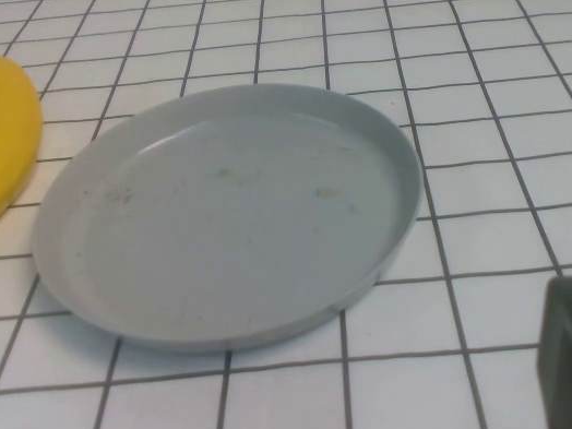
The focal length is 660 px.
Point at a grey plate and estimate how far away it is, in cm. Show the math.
Pixel: (230, 213)
Endpoints: (33, 249), (421, 189)
Apparent size = sqrt((421 - 33)^2 + (249 - 189)^2) = 393 px
True size ≈ 18.4 cm
Distance = focal length * true size / apparent size = 660 * 18.4 / 393 = 30.9 cm
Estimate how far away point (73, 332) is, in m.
0.292
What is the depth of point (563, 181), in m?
0.333
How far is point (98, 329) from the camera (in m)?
0.293
